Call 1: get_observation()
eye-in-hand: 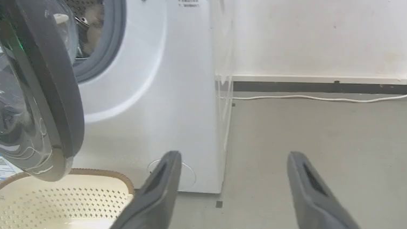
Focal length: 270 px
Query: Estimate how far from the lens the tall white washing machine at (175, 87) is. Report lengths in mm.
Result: About 471mm
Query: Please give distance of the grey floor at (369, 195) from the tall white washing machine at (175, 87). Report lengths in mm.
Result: About 548mm
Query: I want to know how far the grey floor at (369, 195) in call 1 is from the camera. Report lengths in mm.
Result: About 612mm
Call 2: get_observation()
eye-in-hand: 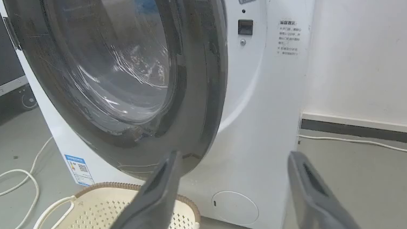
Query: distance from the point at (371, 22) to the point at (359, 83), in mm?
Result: About 193mm
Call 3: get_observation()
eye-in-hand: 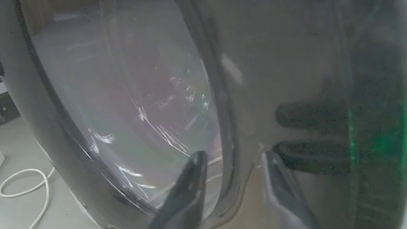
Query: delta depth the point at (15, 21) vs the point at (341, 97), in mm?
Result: About 247mm
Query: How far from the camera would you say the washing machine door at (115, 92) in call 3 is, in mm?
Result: About 377mm
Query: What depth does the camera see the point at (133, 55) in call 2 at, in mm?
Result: About 551mm
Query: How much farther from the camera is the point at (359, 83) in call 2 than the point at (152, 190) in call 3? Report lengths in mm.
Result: 509mm
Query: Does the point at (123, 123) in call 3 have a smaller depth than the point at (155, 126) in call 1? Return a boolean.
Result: True
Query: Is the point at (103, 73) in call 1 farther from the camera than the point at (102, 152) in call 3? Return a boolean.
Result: True
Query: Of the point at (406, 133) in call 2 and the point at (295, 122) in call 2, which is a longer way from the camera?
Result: The point at (406, 133) in call 2
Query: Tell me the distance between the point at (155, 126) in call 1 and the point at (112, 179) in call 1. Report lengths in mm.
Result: About 146mm
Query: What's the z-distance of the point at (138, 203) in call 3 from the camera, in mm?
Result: About 343mm
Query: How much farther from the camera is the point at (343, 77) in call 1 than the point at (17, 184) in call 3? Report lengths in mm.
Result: 148mm
